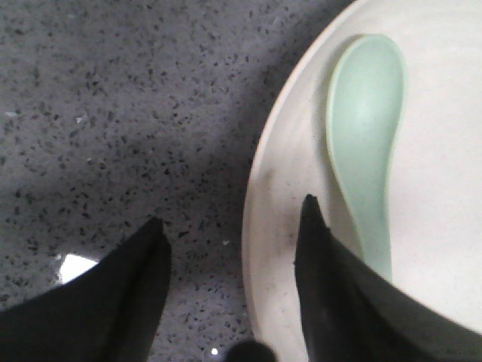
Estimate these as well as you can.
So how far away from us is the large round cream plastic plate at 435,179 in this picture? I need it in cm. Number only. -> 17.9
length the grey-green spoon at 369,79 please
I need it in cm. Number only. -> 8.5
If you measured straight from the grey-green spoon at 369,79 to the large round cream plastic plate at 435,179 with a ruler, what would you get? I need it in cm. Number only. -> 6.0
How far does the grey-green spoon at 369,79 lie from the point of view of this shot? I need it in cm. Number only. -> 16.1
